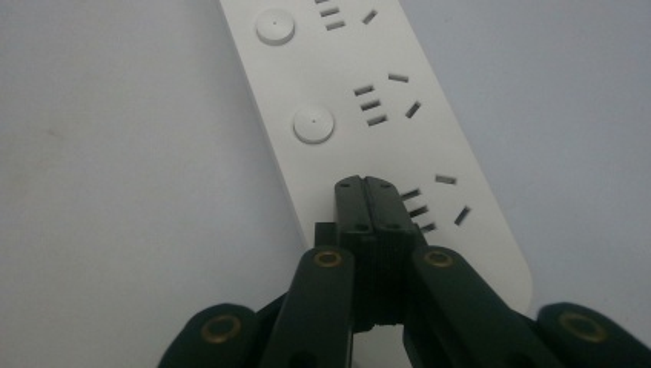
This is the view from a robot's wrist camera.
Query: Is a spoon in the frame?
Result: No.
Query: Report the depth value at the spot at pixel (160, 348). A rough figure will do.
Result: About 13 centimeters.
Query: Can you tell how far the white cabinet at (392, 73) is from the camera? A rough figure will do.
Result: Not in frame.
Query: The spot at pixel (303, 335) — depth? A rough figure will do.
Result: About 5 centimeters.
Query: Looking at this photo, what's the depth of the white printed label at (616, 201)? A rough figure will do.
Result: Not visible.
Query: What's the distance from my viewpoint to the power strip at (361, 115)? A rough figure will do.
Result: About 12 centimeters.
